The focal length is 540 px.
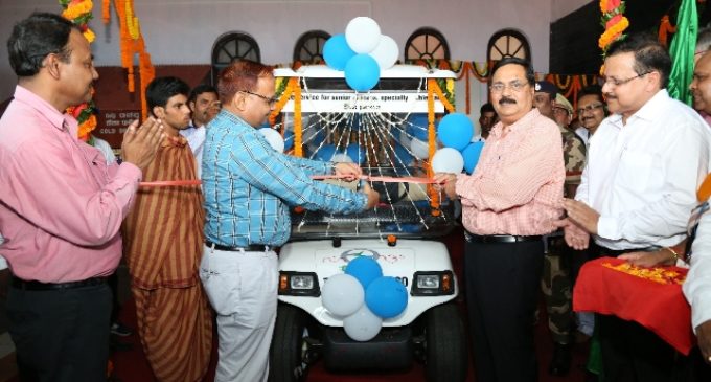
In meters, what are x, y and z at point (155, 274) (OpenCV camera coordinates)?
(-1.02, 0.42, 2.73)

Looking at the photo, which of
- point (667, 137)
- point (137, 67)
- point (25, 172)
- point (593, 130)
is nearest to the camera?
point (25, 172)

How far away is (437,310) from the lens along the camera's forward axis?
9.03 ft

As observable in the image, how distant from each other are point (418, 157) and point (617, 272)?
174 centimetres

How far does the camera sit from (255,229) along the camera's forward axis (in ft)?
7.66

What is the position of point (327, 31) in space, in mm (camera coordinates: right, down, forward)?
(-575, -3298, 11172)

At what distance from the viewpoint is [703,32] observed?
279 cm

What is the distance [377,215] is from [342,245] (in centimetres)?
33

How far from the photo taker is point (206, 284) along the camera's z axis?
2.43 metres

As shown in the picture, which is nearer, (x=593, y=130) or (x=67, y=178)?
(x=67, y=178)

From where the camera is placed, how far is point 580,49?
33.3 ft

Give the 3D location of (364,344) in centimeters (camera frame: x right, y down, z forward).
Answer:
(4, 75, 262)

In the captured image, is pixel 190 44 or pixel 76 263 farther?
pixel 190 44

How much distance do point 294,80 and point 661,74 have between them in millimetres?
1803

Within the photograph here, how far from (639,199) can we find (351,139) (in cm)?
201

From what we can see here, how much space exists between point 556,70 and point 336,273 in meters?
10.0

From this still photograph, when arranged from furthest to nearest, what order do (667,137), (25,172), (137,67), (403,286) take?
1. (137,67)
2. (403,286)
3. (667,137)
4. (25,172)

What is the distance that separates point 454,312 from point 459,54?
9549mm

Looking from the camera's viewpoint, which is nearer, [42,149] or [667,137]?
[42,149]

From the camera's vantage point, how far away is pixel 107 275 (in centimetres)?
193

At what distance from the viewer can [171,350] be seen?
2.76m

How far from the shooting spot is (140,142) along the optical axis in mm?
1809

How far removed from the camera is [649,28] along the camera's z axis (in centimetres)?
744
